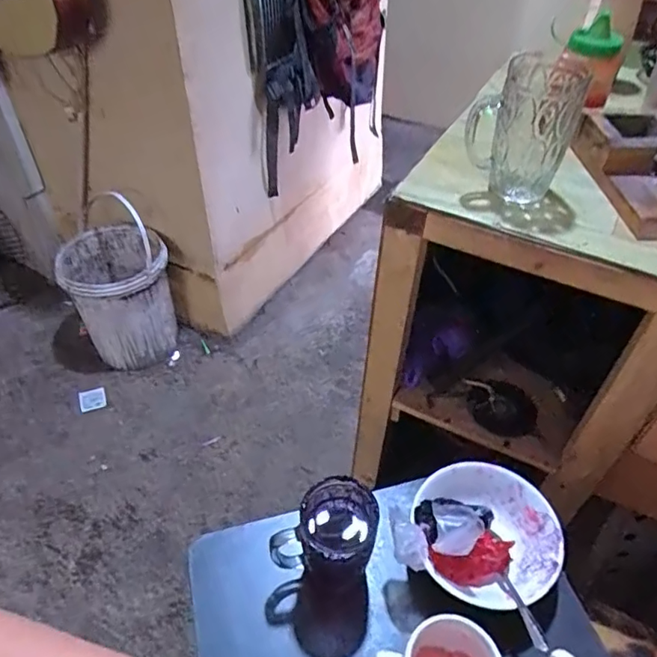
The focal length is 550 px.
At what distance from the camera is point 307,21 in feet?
5.09

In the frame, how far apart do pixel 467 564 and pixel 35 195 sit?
1497mm

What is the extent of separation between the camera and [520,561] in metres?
0.59

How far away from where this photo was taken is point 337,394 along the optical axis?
1.61 meters

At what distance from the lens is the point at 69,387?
1.53 metres

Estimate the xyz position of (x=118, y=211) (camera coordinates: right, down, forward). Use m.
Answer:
(-0.628, -0.351, 1.633)

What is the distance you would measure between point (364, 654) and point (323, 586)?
0.07m

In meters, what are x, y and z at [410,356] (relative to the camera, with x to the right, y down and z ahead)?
(0.117, 0.040, 0.777)

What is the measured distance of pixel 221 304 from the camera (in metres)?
1.67

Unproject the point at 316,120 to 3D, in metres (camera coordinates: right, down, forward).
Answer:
(-0.039, -0.665, 1.741)

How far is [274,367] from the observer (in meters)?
1.67

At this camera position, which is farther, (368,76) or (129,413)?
(368,76)

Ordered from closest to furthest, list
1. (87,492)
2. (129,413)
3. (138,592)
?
(138,592) → (87,492) → (129,413)

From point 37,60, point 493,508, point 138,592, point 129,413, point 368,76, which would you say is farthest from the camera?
point 368,76

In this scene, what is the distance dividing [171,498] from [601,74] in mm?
1249

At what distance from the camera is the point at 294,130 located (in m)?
1.68

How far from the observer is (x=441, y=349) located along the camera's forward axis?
0.77 metres

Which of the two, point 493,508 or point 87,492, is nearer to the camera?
point 493,508

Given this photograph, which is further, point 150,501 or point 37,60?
point 150,501

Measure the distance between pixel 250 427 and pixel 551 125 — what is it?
1187mm

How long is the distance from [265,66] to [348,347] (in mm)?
841

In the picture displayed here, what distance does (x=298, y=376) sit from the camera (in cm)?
166.8

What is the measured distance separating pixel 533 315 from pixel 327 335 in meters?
1.09
